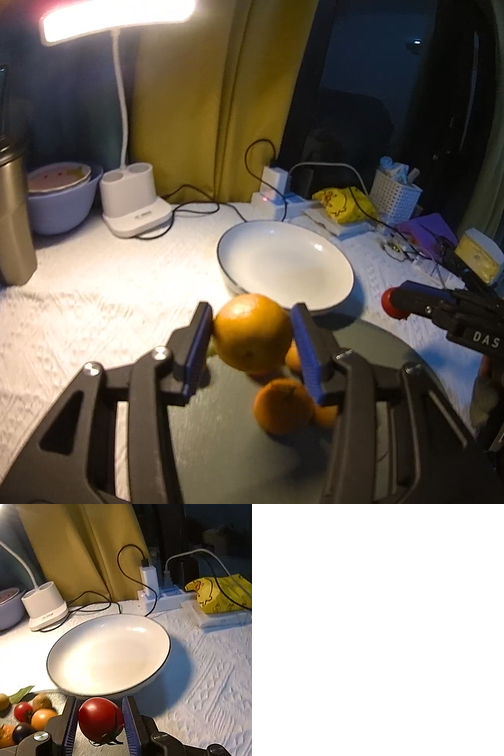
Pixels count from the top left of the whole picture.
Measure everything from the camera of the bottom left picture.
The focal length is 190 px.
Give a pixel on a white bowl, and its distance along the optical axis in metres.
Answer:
(109, 654), 0.284 metres

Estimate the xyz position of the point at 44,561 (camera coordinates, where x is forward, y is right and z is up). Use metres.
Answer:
(0.406, -0.190, 0.170)

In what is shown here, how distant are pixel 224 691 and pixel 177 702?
61 mm

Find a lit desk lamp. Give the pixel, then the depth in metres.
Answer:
(44, 608), 0.422 metres

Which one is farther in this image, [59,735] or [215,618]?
[215,618]

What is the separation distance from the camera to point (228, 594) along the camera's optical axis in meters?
0.28

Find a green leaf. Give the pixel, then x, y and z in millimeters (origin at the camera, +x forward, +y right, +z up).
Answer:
[22, 693], at (230, -149, -90)

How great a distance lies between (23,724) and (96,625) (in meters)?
0.21

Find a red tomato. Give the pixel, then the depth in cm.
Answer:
(101, 719), 10.6 cm

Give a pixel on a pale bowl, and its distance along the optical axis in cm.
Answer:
[2,611], 37.7 cm

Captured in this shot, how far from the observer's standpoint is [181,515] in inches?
14.58

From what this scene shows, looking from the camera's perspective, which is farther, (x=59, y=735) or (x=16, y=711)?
(x=16, y=711)

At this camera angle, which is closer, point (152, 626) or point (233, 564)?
point (152, 626)

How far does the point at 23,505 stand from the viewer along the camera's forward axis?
0.993 ft

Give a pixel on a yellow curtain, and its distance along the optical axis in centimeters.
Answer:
(78, 522), 33.6 centimeters

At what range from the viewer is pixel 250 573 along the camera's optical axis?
0.44m

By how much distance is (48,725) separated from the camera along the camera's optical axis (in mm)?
79

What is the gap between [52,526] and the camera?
0.34 m

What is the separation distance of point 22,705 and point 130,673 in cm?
14.5

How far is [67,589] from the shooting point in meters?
0.45

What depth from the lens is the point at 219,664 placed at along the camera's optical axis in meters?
0.23

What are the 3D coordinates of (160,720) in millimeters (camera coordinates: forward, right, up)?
(183, 40, -95)

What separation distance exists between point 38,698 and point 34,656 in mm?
138
